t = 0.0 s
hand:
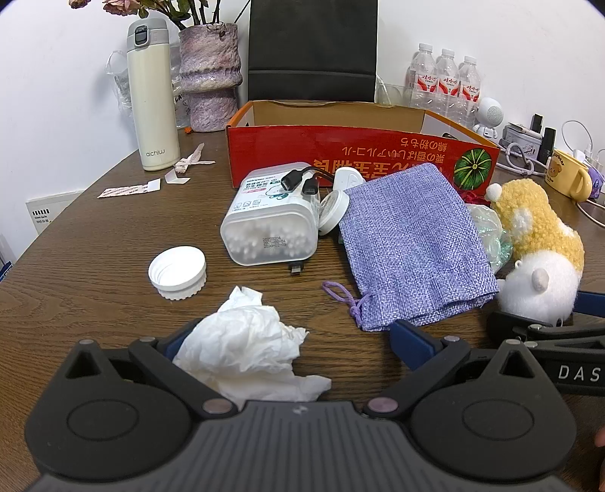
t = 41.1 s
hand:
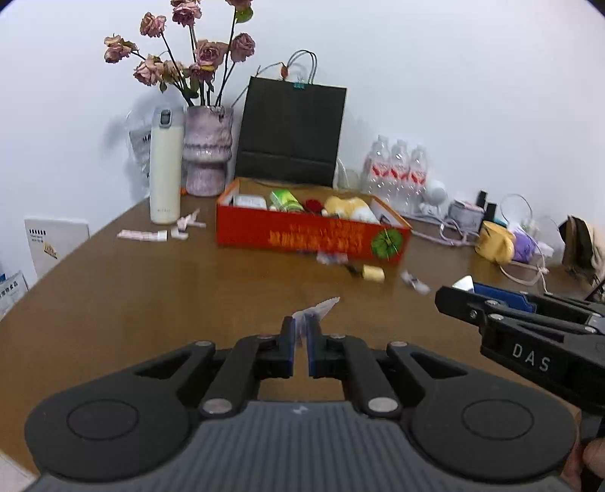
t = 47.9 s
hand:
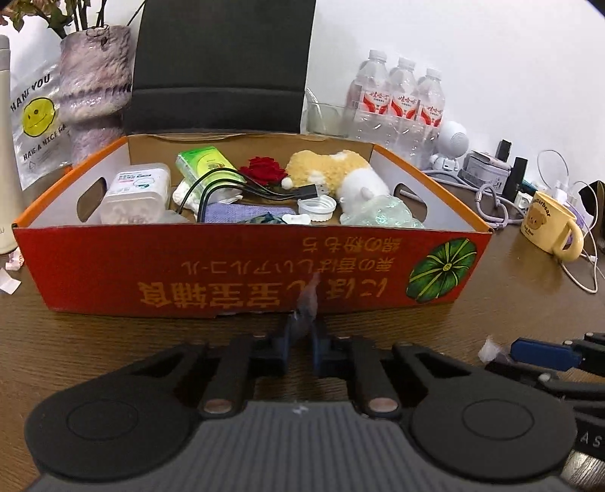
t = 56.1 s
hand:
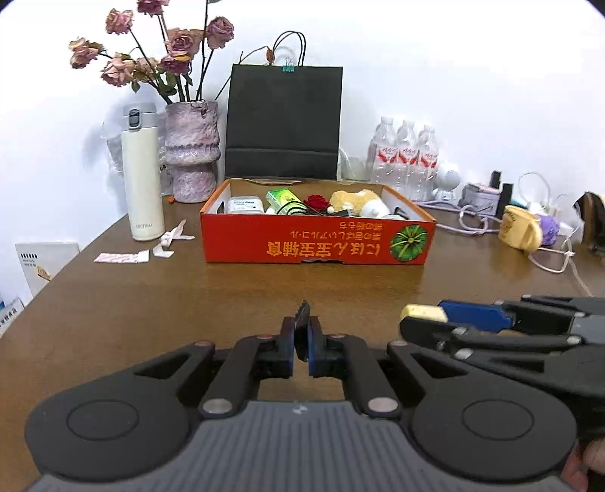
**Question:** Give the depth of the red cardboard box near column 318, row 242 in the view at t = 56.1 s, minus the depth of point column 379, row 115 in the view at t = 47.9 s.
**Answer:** -3.2 inches

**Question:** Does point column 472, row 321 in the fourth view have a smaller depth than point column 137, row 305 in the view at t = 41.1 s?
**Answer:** Yes

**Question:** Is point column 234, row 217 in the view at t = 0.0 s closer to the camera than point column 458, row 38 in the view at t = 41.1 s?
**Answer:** Yes

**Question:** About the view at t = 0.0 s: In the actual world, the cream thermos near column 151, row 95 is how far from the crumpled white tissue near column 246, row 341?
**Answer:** ~14.3 inches

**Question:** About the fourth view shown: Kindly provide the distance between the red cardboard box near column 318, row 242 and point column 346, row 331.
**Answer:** ~5.4 inches

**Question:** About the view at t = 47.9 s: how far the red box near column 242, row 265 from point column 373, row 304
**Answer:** ~3.8 inches

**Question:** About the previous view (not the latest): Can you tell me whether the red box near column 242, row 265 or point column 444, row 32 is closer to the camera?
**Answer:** The red box near column 242, row 265

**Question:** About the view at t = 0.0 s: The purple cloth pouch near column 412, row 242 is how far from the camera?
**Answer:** ~6.9 inches

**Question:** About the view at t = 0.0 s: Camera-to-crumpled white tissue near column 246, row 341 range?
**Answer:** ~4.3 inches

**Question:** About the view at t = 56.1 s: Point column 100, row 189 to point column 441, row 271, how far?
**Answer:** ~35.5 inches

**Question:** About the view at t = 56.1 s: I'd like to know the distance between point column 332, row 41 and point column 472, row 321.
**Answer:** ~28.2 inches

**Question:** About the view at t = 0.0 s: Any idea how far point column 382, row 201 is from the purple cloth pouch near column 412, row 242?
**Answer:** ~2.1 inches

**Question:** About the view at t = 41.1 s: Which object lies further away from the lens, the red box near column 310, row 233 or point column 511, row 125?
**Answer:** Point column 511, row 125

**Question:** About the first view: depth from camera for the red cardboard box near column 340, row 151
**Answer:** ~10.9 inches

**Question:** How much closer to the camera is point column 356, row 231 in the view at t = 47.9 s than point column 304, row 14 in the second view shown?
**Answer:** 17.4 inches

